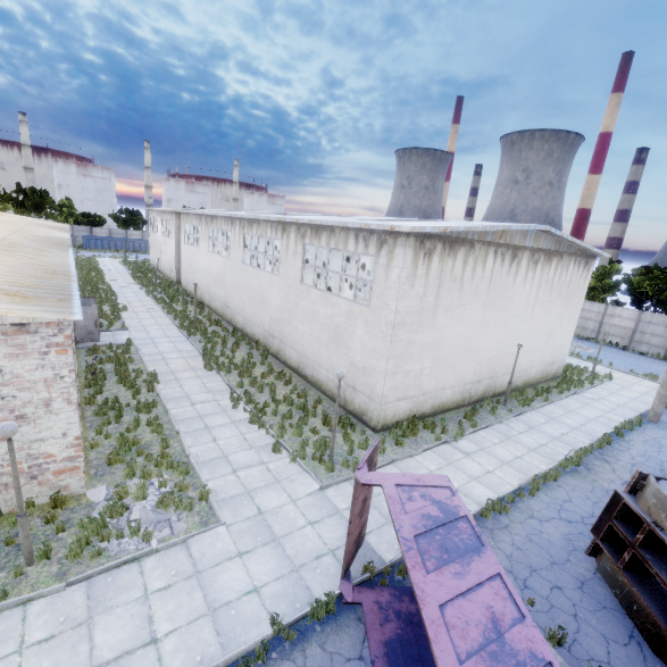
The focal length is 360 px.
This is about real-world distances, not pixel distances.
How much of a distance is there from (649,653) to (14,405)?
1506cm

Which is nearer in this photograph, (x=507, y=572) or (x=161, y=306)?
(x=507, y=572)

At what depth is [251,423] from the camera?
14.4m

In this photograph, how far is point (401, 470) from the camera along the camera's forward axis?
41.2 feet

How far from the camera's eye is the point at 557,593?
8554 mm

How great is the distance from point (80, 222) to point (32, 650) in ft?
269

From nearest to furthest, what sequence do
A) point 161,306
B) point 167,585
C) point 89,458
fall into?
1. point 167,585
2. point 89,458
3. point 161,306

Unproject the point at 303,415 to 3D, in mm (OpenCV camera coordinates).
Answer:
(-1232, 3433, 15189)

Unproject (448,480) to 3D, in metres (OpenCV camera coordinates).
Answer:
(2.31, 2.95, 7.26)

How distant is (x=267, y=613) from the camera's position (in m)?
7.46

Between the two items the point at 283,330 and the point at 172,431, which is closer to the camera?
the point at 172,431

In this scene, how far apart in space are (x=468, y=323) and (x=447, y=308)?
1.88 meters

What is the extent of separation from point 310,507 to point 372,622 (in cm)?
353

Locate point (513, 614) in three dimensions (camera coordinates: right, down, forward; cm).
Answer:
(237, 370, 472)

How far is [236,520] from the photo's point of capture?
382 inches

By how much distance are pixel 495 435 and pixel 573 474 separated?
9.97 feet

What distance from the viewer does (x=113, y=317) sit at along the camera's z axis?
83.7 ft

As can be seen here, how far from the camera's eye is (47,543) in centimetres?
813

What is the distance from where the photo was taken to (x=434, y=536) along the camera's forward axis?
585 centimetres

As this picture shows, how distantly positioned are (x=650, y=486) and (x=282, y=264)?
1743cm

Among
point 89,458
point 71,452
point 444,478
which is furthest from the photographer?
point 89,458

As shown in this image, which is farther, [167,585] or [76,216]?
[76,216]

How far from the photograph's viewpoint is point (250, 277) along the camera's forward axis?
24133 millimetres
